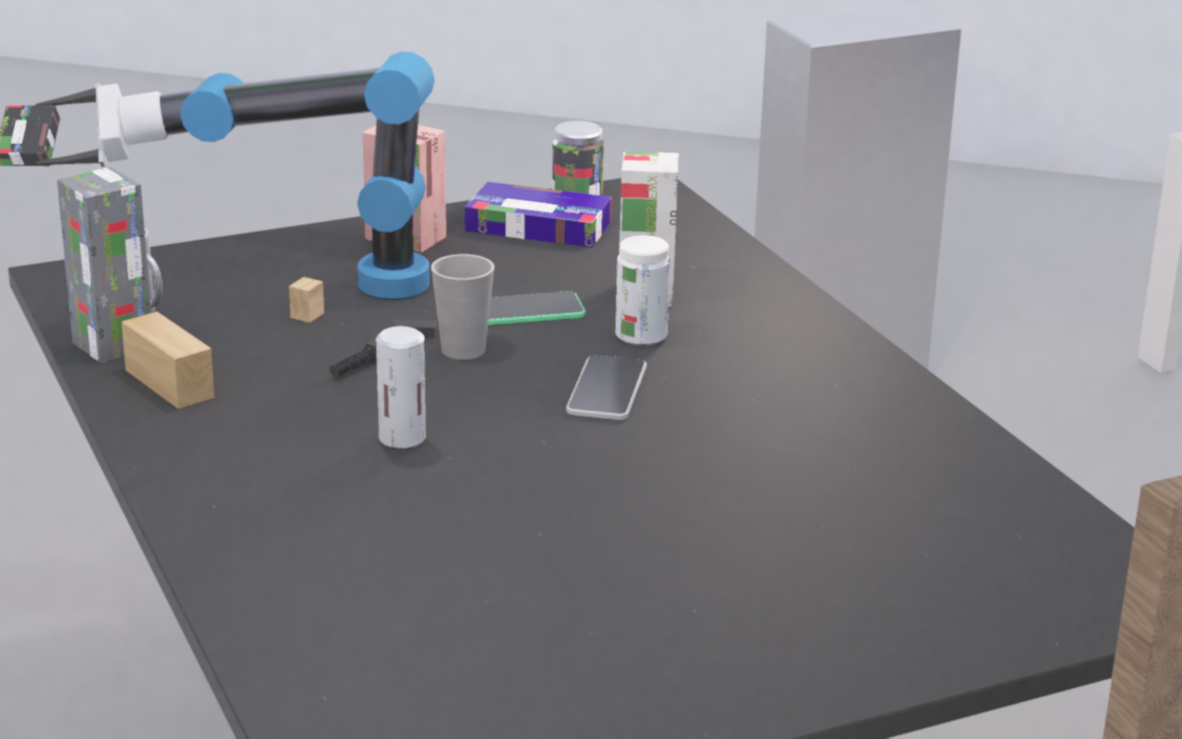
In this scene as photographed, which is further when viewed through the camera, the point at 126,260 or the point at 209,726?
the point at 209,726

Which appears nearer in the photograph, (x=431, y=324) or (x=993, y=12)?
(x=431, y=324)

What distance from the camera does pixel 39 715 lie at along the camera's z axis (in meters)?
3.367

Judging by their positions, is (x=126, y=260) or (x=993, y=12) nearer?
(x=126, y=260)

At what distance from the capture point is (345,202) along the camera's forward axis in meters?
5.321

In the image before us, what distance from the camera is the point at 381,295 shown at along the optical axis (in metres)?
2.807

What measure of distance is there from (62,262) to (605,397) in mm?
831

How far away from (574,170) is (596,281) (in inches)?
9.98

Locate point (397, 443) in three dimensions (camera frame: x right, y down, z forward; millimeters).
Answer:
(-220, 85, 2435)

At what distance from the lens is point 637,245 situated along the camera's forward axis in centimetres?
266.6

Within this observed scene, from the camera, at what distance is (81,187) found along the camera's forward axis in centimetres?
255.7

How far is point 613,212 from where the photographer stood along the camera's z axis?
3.099 metres

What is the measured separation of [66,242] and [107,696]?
3.490 ft

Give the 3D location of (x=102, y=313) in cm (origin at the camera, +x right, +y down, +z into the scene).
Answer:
(-59.3, -6.8, 260.3)

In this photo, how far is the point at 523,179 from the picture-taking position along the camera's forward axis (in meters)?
5.485

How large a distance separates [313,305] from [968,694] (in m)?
1.078

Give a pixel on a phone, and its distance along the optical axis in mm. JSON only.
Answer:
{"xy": [607, 387], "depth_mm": 2577}

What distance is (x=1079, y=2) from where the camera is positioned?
540.6 cm

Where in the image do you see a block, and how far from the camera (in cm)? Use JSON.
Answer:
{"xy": [168, 359], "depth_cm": 250.7}
